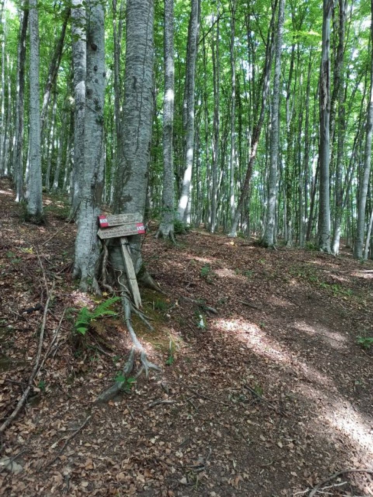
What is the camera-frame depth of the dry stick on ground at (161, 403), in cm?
332.6
